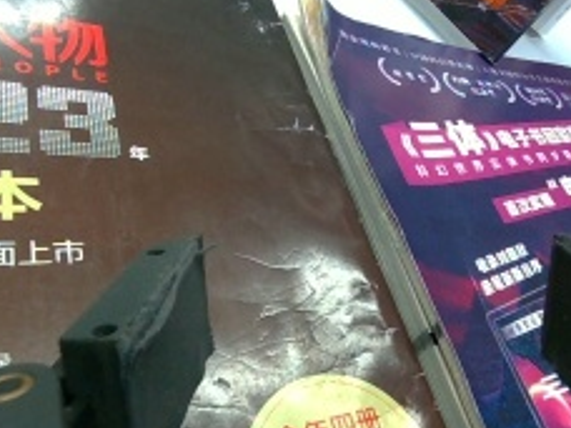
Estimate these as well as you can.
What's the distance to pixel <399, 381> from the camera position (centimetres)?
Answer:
Maybe 12.9 cm.
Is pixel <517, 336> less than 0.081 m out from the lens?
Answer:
no
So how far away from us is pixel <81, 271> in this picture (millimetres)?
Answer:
Approximately 117 mm.
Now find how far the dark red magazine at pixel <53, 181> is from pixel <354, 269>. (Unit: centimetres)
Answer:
Just about 7.6 cm.
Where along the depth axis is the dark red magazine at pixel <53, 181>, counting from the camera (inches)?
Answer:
It's 5.0 in away.
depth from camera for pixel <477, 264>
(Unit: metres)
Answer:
About 0.157 m from the camera.
